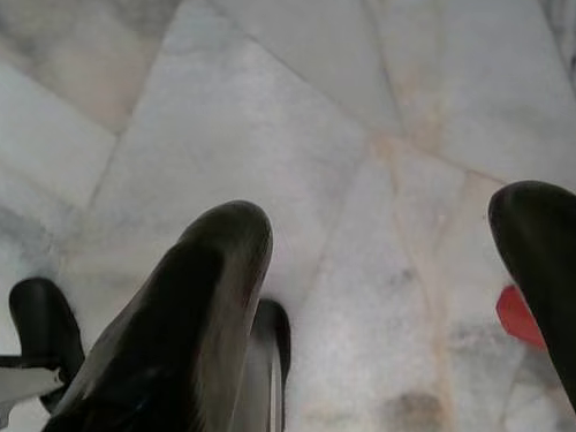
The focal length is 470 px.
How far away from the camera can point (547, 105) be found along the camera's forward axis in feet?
2.143

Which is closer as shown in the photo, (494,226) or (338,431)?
(494,226)

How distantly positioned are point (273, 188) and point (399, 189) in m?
0.174

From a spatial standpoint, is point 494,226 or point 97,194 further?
point 97,194

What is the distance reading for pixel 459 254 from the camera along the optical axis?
2.082 feet

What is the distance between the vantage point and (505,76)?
2.154 ft

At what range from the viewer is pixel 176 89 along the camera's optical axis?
0.658 meters

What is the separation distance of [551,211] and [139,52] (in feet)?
2.199

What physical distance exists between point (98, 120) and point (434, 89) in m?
0.468

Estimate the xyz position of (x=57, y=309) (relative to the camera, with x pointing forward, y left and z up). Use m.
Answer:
(0.625, 0.300, -0.122)

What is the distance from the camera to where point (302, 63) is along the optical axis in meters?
0.660

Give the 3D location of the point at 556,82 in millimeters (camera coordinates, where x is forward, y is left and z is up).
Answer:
(653, -387, 192)

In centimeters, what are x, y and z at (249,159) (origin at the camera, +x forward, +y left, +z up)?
(65.0, 5.2, 7.7)

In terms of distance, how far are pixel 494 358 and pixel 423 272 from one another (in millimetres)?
155

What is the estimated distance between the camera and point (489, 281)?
2.067ft

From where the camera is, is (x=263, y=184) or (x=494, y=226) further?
(x=263, y=184)

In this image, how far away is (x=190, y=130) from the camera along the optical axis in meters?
0.654

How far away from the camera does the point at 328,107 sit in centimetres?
65.4

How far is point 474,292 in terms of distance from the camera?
63.0cm

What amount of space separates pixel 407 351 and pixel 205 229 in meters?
0.602

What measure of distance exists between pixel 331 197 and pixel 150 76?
0.981 ft
